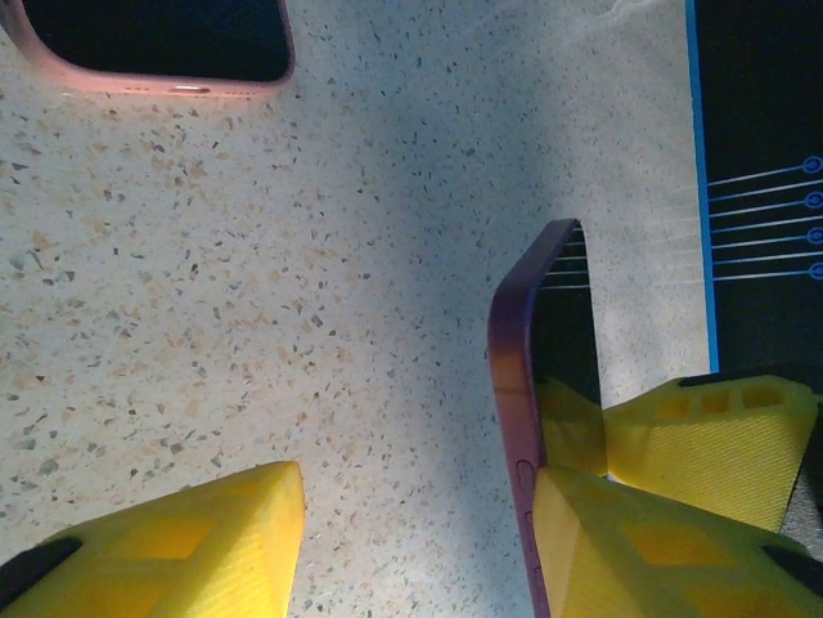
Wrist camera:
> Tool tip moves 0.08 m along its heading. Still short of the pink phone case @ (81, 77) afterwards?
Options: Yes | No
No
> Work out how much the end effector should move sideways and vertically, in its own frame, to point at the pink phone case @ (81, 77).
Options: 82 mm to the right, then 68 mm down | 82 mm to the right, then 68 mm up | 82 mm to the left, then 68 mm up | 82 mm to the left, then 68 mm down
82 mm to the left, then 68 mm up
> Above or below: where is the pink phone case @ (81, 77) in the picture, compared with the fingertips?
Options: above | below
above
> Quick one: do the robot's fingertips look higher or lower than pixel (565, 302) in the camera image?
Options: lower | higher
lower
